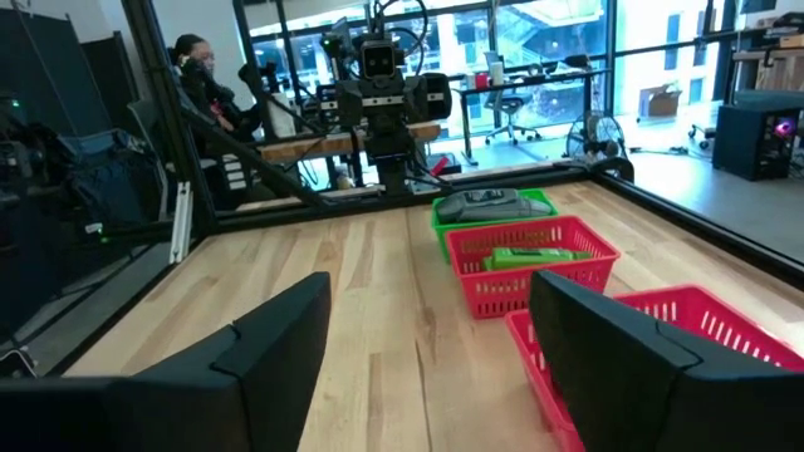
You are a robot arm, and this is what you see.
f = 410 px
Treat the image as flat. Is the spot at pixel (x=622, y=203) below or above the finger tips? In the image, the spot at pixel (x=622, y=203) is above the finger tips.
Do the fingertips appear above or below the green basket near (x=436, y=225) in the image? In the image, the fingertips are below the green basket near (x=436, y=225).
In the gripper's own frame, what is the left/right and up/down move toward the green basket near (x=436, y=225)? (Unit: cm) The alignment correction needed for the green basket near (x=436, y=225) in the tool frame is 3.5cm to the right and 13.0cm down.
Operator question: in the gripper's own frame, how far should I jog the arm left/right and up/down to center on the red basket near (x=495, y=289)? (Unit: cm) The alignment correction needed for the red basket near (x=495, y=289) in the tool frame is 7.9cm to the right and 13.9cm down.
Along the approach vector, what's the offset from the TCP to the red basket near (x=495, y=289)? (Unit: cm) In the gripper's forward direction, the gap from the tips to the red basket near (x=495, y=289) measures 24.6cm.
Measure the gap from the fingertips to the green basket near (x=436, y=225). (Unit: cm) The Euclidean distance from the gripper fingertips to the green basket near (x=436, y=225) is 41.9cm.
